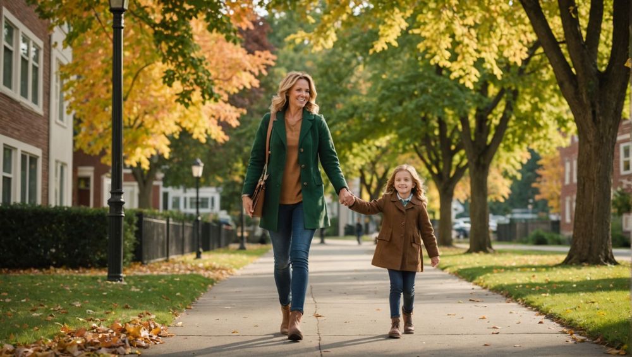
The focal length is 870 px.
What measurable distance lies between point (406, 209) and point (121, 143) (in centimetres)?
608

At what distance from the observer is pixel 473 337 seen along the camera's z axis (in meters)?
7.52

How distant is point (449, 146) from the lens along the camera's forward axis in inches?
1336

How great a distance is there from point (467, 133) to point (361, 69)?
43.6 feet

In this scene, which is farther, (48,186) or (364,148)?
(364,148)

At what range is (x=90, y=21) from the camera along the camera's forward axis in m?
16.7

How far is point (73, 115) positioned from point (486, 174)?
13.6 meters

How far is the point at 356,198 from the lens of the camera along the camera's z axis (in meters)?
7.76

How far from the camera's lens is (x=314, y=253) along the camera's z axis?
30594 mm

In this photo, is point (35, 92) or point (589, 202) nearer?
point (589, 202)

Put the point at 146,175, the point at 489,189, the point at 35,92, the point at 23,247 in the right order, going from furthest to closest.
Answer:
the point at 489,189 > the point at 146,175 > the point at 35,92 > the point at 23,247

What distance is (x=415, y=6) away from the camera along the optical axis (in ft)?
62.0

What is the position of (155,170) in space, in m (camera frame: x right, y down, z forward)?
(-6.54, -0.31, 35.41)

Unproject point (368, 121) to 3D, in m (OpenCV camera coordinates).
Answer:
(1.73, -1.91, 28.88)

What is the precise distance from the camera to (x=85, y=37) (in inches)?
805

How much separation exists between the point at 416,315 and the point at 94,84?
1487 cm

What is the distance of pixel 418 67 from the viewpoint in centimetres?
2797

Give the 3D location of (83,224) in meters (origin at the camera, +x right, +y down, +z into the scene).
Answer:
(-4.60, 0.91, 17.23)

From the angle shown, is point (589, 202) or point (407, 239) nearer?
point (407, 239)

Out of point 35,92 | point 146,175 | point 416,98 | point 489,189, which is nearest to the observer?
point 35,92

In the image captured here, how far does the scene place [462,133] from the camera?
1102 inches

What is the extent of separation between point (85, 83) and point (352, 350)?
54.9 feet

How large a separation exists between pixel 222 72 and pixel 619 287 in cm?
1524
